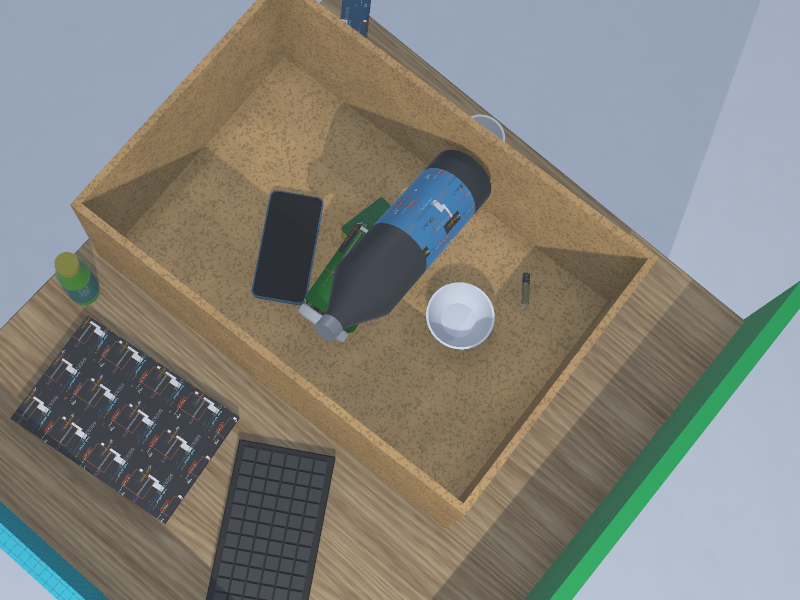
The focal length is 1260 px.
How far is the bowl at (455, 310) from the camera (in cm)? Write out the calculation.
Real size ≈ 9.3 cm
Endpoints: (436, 291), (484, 339)
Size in pixels = √((484 − 436)² + (339 − 291)²) = 68 px
Distance from the camera = focal length × real size ÷ size in pixels = 1260 × 9.3 ÷ 68 = 172.3 cm
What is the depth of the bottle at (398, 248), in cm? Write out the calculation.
Real size ≈ 8.7 cm
Endpoints: (373, 225), (424, 272)
Size in pixels = √((424 − 373)² + (272 − 225)²) = 69 px
Distance from the camera = focal length × real size ÷ size in pixels = 1260 × 8.7 ÷ 69 = 158.9 cm
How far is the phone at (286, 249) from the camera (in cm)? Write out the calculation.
Real size ≈ 15.6 cm
Endpoints: (277, 301), (297, 194)
Size in pixels = √((297 − 277)² + (301 − 194)²) = 109 px
Distance from the camera = focal length × real size ÷ size in pixels = 1260 × 15.6 ÷ 109 = 180.3 cm
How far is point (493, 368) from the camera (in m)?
1.729
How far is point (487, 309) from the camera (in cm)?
172.7
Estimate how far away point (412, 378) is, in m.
1.718
